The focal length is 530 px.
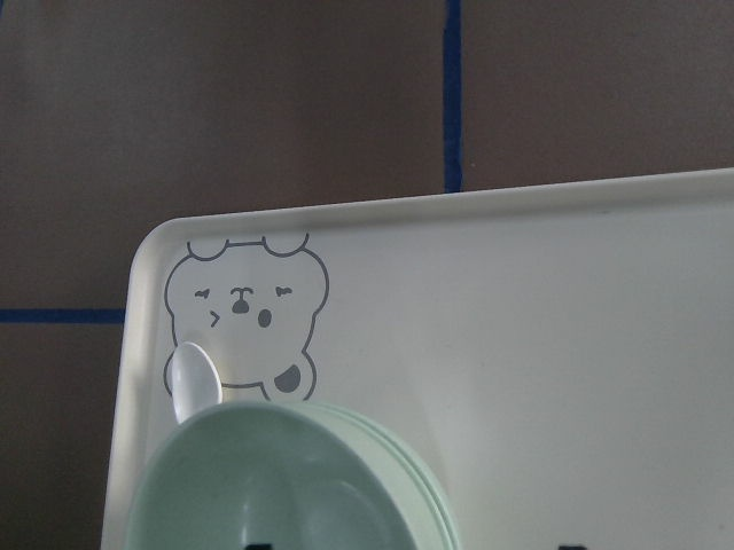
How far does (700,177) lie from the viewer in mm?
235

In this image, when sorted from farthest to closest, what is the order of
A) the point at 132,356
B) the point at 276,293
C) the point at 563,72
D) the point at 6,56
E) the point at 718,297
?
the point at 6,56, the point at 132,356, the point at 276,293, the point at 563,72, the point at 718,297

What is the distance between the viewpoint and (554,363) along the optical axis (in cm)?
24.6

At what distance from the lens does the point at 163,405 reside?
320mm

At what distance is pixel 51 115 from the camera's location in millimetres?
406

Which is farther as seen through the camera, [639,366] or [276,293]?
[276,293]

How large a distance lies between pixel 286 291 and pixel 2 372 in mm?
233

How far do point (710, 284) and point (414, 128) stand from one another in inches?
6.41

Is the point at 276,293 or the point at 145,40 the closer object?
the point at 276,293

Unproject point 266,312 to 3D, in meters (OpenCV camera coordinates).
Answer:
(-0.059, 0.022, 0.306)

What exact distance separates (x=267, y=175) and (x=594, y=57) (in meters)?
0.191

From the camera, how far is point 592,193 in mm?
251

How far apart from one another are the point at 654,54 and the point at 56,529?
1.435 feet

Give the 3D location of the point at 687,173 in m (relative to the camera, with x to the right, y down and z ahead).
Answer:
(0.143, -0.045, 0.237)

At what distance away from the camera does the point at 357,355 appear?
0.923 ft

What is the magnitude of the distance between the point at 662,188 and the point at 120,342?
32.1 cm

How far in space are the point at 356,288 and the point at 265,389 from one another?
77mm

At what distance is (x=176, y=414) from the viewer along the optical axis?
0.306 m

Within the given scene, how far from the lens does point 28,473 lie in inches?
13.80

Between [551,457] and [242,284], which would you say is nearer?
[551,457]

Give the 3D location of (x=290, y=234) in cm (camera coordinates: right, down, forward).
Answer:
(-4.5, -2.3, 30.9)

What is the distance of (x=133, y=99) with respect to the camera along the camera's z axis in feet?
1.237

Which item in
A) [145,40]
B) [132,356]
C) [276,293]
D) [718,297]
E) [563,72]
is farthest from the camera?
[145,40]
